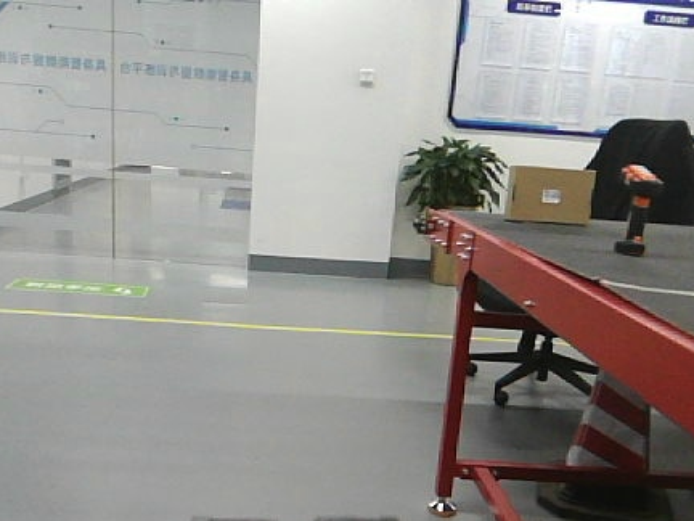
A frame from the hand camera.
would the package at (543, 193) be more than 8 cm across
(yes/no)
yes
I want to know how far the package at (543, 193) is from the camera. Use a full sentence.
Seen from the camera, the package at (543, 193) lies at a depth of 226.7 cm.
